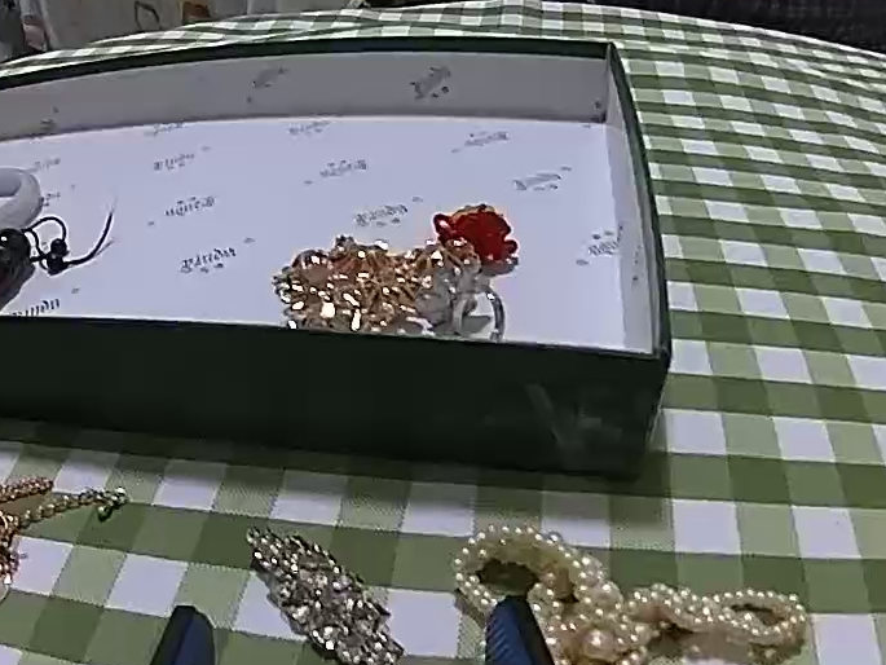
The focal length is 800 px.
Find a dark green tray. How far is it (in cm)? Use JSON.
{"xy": [176, 383], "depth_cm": 17.6}
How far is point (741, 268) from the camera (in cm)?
22.3
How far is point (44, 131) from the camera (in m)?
0.366
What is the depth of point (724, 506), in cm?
15.8
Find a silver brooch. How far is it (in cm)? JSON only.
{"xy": [327, 599], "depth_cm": 15.1}
